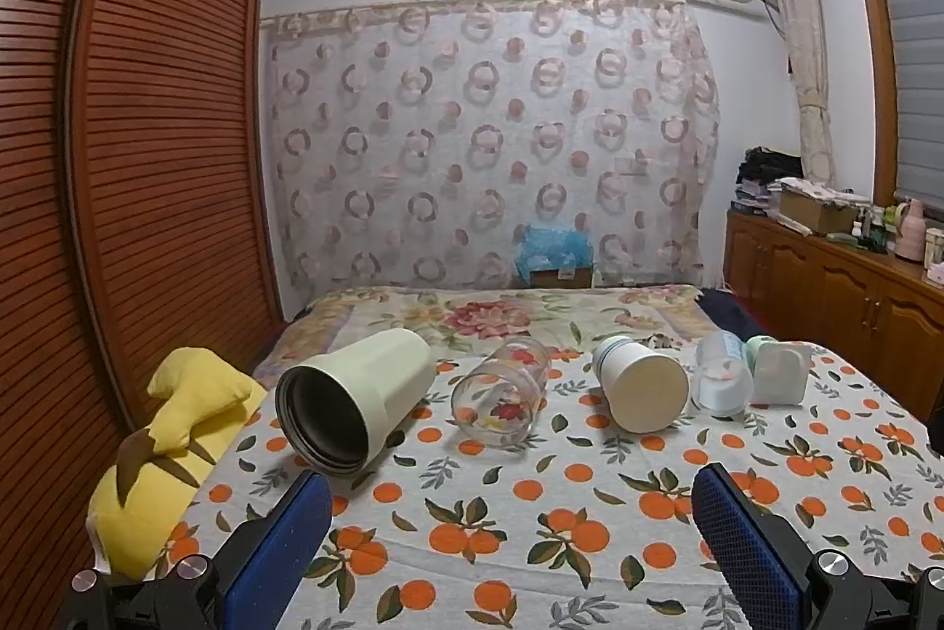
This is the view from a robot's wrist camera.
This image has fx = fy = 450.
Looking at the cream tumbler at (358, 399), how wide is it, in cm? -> The span of the cream tumbler at (358, 399) from edge to edge is 7.9 cm.
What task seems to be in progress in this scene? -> The gripper appears to be positioned to pick up or arrange the cups and bottles lying on the bed.
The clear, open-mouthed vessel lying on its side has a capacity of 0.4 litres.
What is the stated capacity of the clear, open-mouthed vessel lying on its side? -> 0.4 litres
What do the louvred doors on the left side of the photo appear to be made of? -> The louvred doors appear to be made of reddish-brown wood.
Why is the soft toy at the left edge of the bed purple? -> The soft toy is not purple; it is mainly yellow with some brown markings.
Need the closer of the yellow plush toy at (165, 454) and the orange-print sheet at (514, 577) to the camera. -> Out of the yellow plush toy at (165, 454) and the orange-print sheet at (514, 577), closest to the camera is the orange-print sheet.
